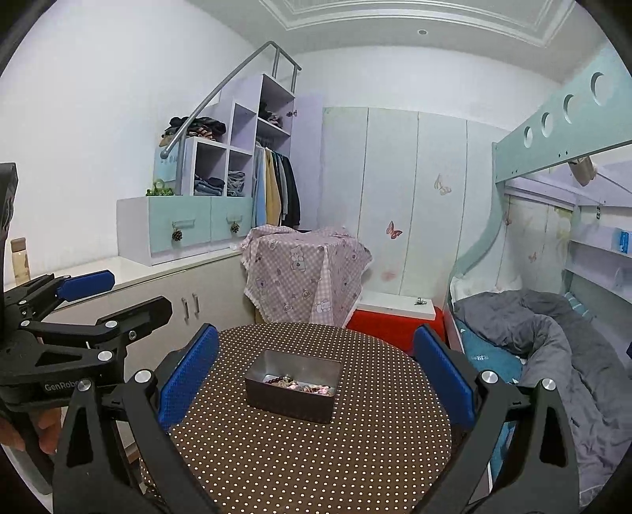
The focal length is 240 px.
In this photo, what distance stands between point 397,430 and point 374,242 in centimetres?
159.2

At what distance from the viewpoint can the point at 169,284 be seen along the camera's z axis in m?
0.846

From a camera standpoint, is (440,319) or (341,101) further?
(341,101)

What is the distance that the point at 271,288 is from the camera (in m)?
1.327

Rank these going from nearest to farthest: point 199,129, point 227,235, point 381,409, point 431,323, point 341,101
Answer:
point 381,409, point 199,129, point 227,235, point 431,323, point 341,101

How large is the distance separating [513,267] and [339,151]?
64.64 inches

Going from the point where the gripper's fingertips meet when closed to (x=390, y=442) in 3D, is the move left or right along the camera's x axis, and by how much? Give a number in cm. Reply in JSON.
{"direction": "right", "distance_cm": 11.1}

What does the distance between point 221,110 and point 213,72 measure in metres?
0.516

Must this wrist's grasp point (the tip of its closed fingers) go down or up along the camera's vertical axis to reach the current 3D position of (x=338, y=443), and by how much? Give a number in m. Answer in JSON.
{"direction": "down", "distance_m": 0.232}

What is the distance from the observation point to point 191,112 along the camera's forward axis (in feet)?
3.941

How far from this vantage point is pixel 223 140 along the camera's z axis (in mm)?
1165

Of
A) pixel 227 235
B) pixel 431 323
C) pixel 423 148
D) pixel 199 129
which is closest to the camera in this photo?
pixel 199 129

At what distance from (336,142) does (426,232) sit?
0.968 meters

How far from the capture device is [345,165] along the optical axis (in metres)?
1.775

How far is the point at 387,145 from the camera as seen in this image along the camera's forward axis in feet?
5.378

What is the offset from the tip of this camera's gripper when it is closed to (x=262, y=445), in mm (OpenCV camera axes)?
(-76, 229, 136)

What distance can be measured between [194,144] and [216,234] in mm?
477

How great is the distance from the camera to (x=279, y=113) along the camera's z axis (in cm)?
175.3

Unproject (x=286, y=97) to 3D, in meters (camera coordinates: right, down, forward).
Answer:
(-0.232, -1.286, 1.648)

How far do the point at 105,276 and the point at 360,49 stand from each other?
2.363 meters

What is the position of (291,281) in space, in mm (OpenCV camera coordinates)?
(-122, 121, 1272)

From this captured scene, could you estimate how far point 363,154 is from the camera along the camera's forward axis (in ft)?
5.624

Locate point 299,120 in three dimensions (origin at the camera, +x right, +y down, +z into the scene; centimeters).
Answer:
(-12.7, -109.8, 173.2)

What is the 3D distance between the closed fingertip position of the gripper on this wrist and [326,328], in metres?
0.530

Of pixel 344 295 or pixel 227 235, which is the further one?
pixel 344 295

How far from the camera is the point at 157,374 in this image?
67 millimetres

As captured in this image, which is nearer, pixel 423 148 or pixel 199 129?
pixel 199 129
